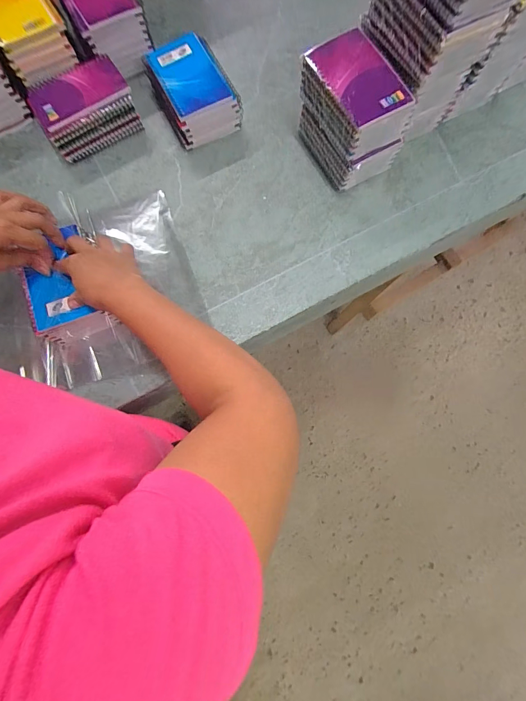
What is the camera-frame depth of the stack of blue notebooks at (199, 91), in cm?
53.1
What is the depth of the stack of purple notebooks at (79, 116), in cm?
54.1
